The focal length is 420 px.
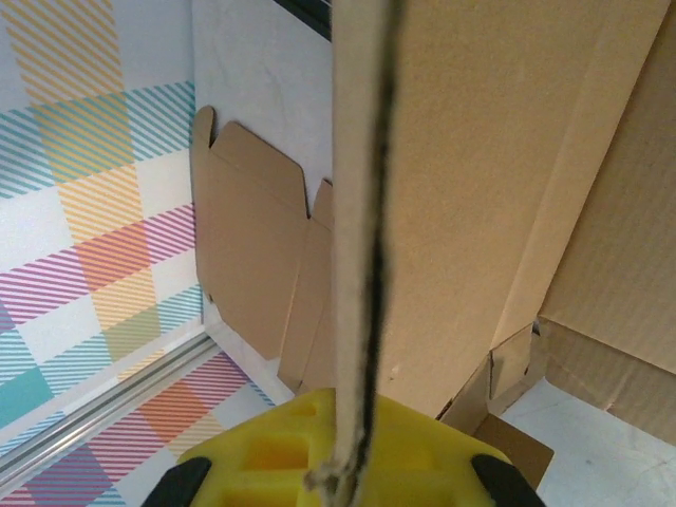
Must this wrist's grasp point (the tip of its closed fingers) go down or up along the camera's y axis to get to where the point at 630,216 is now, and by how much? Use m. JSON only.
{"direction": "up", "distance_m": 0.053}

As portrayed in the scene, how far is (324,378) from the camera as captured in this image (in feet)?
1.811

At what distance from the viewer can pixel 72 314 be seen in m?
0.552

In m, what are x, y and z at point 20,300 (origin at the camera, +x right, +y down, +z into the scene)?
(-0.367, 0.053, 0.483)

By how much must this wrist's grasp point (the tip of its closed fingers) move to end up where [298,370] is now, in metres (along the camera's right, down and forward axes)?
(-0.051, 0.130, 0.502)

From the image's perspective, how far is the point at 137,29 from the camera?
40.3cm

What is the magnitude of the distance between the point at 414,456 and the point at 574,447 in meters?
0.345

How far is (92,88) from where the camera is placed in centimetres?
40.5

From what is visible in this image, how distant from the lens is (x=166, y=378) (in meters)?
0.762

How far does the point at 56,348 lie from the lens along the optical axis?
0.564 meters

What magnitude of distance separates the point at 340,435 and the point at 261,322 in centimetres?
55.4

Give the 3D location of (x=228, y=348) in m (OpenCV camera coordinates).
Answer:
(-0.188, 0.167, 0.745)

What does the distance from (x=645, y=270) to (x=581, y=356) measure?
0.063 metres

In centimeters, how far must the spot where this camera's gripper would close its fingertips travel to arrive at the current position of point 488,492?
4.3

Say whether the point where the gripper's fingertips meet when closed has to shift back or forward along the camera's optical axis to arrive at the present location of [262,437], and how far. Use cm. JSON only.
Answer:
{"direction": "back", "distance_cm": 2.2}

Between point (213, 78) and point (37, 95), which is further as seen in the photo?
point (213, 78)

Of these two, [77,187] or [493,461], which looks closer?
[493,461]

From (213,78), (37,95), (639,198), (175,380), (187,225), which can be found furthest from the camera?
(175,380)

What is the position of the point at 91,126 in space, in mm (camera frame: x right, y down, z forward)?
(-250, -133, 425)

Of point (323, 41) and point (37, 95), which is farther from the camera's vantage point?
point (37, 95)

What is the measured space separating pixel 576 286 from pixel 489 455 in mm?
179

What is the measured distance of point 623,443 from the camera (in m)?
0.304

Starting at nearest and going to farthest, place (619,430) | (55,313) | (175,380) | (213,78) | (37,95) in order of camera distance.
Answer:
(619,430), (37,95), (213,78), (55,313), (175,380)

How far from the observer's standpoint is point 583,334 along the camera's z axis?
22.0cm

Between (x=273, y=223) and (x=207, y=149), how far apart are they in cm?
12.2

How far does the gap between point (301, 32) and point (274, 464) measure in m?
0.349

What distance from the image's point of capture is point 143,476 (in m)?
0.648
